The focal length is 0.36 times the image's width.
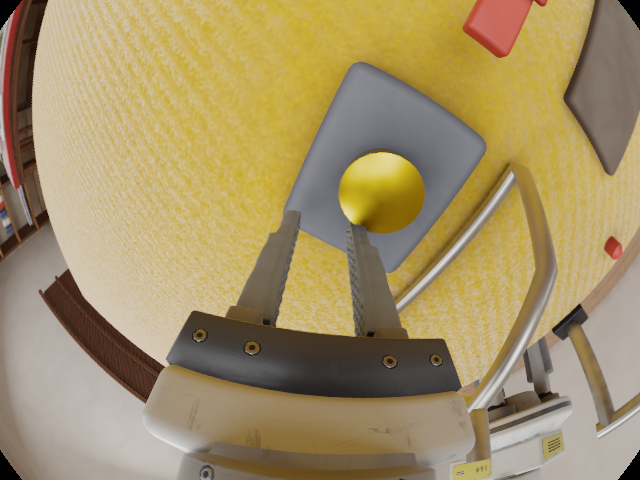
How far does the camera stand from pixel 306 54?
0.140 m

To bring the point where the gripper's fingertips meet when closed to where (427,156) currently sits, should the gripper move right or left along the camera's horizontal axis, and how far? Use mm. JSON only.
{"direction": "right", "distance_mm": 74}

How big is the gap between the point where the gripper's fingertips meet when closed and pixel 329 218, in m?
0.022

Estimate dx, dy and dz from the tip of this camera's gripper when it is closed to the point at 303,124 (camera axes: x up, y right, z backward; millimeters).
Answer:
(84, -16, -5)

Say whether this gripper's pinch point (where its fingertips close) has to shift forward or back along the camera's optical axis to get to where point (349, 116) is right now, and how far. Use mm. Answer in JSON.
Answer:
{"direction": "back", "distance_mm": 26}

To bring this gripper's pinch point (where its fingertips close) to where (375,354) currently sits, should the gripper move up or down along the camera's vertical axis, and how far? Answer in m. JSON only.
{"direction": "down", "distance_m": 0.042}

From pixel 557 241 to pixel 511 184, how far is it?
12.3cm

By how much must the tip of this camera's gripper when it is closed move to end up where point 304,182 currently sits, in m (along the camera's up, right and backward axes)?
(0.034, -0.015, -0.008)

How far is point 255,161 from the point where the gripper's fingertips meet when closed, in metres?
0.093

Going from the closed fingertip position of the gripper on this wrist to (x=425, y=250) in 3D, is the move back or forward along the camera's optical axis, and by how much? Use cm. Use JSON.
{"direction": "forward", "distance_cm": 4.4}

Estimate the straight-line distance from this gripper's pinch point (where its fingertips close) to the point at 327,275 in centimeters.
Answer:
10.0

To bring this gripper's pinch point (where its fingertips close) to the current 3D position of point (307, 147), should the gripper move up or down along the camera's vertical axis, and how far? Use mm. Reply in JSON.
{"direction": "up", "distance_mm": 67}

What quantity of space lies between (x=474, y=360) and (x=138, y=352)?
2314mm

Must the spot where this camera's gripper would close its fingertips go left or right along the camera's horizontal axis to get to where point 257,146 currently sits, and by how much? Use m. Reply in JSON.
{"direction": "left", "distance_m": 0.059}

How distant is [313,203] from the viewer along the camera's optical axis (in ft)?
0.604

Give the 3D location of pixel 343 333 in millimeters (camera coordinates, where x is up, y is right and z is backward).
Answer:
(-132, 33, -307)

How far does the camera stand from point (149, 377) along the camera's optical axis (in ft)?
4.334

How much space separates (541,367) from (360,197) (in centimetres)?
74.7

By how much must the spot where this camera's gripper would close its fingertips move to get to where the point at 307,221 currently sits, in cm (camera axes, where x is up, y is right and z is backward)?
(0.5, -1.3, -2.6)

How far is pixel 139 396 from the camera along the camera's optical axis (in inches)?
44.72
